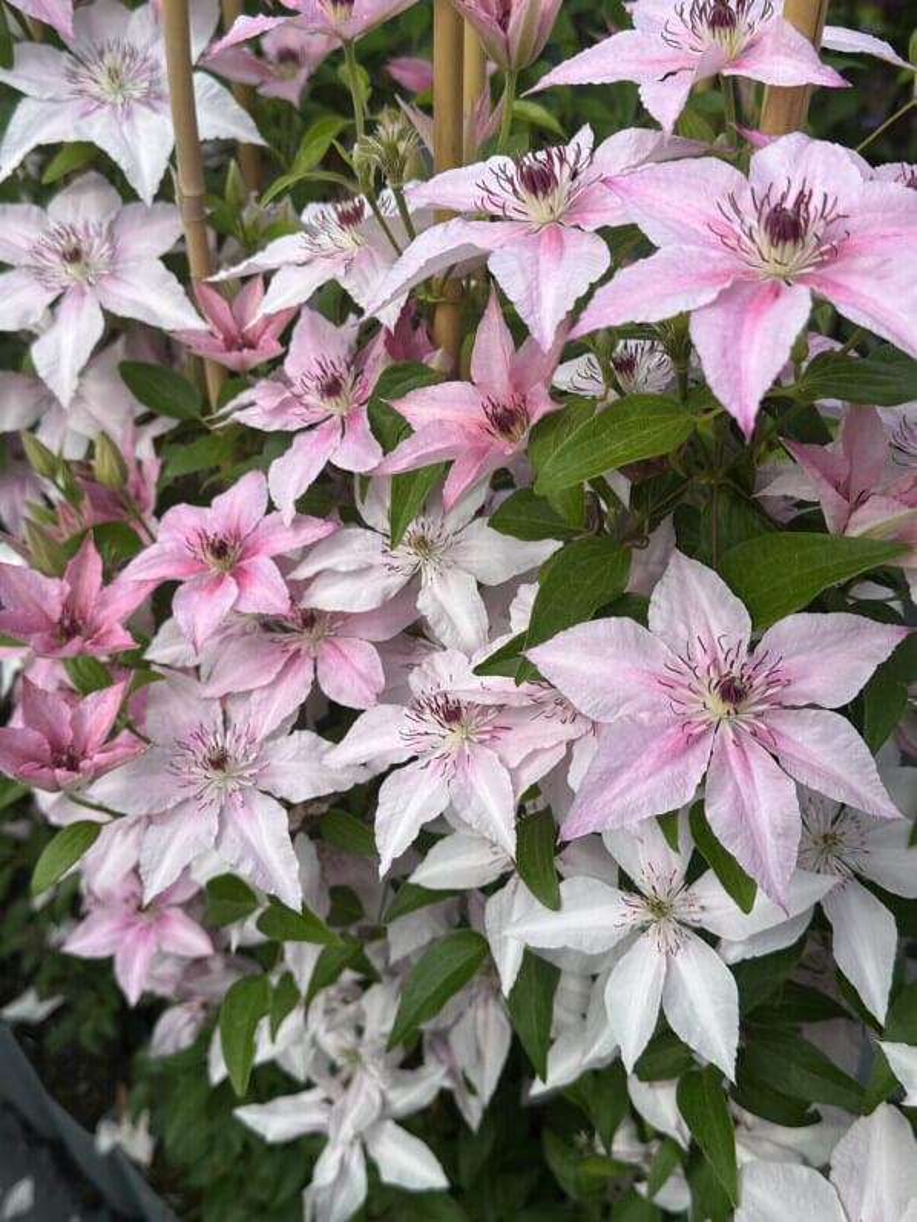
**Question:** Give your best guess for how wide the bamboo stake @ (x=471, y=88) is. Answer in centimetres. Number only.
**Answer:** 0.8

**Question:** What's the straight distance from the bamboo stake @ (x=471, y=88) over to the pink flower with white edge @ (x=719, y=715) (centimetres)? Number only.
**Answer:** 26.8

